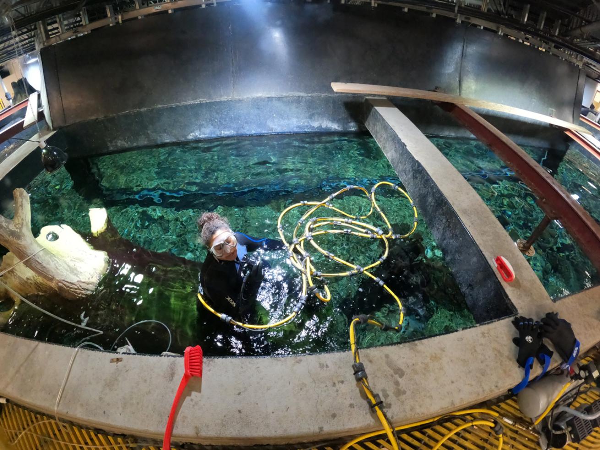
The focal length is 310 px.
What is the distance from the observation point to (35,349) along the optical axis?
6.66 feet

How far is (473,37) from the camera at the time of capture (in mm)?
6238

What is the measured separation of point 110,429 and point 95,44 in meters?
6.20

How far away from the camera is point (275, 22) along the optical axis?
19.7ft

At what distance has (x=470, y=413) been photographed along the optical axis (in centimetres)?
201

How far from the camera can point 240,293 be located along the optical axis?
2.89 m

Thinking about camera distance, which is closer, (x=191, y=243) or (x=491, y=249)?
(x=491, y=249)

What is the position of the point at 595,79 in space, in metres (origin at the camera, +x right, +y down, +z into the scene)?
(7.02, -3.46, 7.30)

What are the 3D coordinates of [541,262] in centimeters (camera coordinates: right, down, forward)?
(310, 48, 395)

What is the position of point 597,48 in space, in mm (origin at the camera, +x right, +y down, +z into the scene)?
(7474, -4435, 7711)

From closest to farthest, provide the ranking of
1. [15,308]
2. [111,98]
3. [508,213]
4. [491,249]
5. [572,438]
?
[572,438]
[491,249]
[15,308]
[508,213]
[111,98]

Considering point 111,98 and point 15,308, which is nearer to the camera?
point 15,308

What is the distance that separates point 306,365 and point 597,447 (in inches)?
87.3

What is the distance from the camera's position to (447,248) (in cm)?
325

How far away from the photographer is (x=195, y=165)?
572 cm

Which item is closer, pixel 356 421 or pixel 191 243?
pixel 356 421

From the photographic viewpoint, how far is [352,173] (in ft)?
18.3

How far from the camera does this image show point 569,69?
6703 mm

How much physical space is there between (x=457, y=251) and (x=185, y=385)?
267 centimetres

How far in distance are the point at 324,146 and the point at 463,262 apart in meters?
3.99

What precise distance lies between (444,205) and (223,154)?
14.0 ft

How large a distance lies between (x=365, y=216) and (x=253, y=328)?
2.31 metres

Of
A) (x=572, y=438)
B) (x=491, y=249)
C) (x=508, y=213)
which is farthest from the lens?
(x=508, y=213)
